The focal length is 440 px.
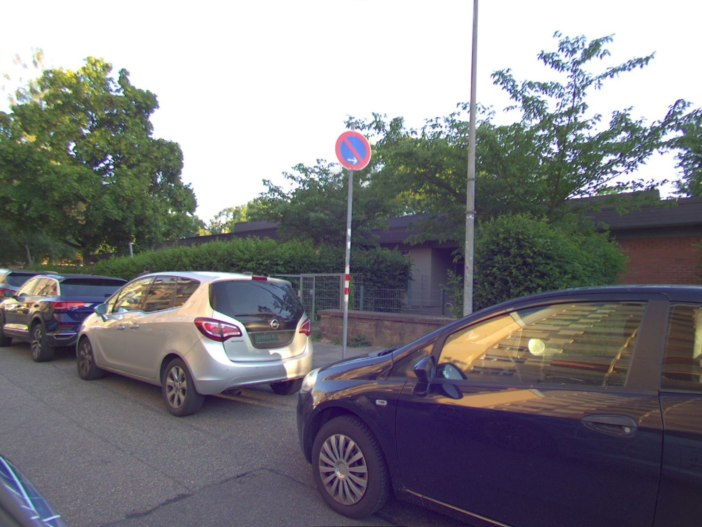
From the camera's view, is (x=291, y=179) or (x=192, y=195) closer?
(x=291, y=179)

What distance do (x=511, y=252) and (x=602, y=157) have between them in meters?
3.40

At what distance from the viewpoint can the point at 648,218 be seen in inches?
545

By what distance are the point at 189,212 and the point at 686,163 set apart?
1732 inches

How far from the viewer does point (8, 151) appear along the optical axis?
22418mm

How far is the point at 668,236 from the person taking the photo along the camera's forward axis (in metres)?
14.3

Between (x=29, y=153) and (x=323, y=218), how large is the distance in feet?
52.8

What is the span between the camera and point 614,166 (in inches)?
358

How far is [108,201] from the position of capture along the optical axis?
20.0m

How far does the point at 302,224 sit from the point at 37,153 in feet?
46.9

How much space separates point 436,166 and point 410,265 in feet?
20.0

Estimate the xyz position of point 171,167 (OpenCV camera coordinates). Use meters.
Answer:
(-9.59, -4.99, 23.70)

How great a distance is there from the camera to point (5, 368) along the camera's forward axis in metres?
7.28

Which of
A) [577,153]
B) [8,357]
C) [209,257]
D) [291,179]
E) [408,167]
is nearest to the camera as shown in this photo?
[8,357]

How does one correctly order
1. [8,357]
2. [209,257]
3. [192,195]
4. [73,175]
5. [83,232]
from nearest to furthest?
[8,357] < [209,257] < [73,175] < [83,232] < [192,195]

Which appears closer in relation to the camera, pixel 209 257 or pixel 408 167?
pixel 408 167

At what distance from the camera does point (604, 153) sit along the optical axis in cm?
1072

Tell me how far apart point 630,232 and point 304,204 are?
12105mm

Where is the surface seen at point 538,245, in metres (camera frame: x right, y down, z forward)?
(3.20, -0.29, 7.39)

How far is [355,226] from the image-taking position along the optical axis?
52.9ft

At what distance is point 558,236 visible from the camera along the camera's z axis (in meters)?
7.44

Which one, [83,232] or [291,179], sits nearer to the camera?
[291,179]

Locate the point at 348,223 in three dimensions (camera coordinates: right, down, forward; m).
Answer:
(-0.09, -1.49, 16.69)
